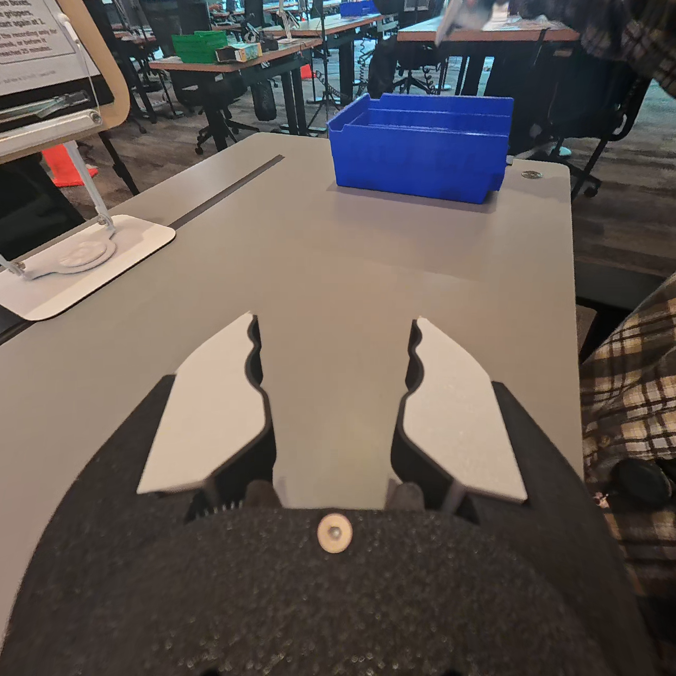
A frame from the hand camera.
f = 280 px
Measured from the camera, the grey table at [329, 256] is 40.6 cm away.
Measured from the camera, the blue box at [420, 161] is 45.9 cm away.
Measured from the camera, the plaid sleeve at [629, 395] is 26.9 cm away.
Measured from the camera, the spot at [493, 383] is 8.8 cm away.
